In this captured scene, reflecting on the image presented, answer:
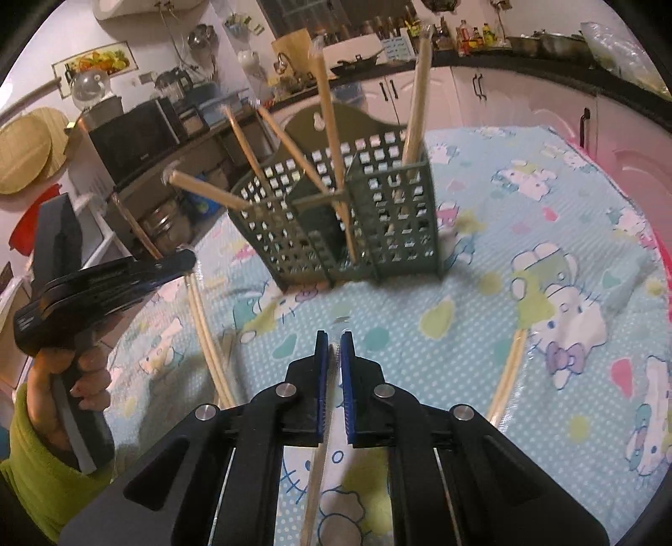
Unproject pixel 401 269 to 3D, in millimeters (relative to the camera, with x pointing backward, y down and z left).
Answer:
(-230, -7, -62)

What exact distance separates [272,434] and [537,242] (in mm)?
266

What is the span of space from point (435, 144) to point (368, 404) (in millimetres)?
505

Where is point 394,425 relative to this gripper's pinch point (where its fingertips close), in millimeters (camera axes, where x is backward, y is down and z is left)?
(63, 7, -17)

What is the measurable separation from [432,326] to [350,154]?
172mm

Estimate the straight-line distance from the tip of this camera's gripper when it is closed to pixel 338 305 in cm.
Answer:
10.8

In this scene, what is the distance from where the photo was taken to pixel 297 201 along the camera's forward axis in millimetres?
200

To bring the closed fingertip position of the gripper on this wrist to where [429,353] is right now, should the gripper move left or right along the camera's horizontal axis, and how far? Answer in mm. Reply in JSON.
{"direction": "right", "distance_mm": 68}

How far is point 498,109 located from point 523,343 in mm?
1034

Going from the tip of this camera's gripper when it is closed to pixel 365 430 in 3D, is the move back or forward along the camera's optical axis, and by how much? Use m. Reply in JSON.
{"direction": "back", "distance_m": 0.063}

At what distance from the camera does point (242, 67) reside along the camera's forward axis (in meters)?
1.346

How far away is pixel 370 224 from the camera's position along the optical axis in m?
0.201

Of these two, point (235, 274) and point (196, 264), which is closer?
point (196, 264)

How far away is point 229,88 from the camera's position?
1451mm

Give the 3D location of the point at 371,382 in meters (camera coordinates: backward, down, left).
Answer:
(-0.086, 0.038, -0.013)

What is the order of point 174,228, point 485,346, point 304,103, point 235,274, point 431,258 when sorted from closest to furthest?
1. point 485,346
2. point 431,258
3. point 235,274
4. point 174,228
5. point 304,103

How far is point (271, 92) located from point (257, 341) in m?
2.214

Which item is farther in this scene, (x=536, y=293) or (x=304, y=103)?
(x=304, y=103)

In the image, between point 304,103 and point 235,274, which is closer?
point 235,274

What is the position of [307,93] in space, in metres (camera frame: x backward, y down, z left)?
(-1.290, -1.126, 0.163)

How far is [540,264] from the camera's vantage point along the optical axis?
17.4cm

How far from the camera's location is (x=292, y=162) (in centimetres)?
24.8

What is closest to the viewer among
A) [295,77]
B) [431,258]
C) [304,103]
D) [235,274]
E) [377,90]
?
[431,258]

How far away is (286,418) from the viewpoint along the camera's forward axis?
0.227 feet

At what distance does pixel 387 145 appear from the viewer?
8.41 inches

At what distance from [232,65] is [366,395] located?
217.9 centimetres

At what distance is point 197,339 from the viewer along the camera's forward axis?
275 mm
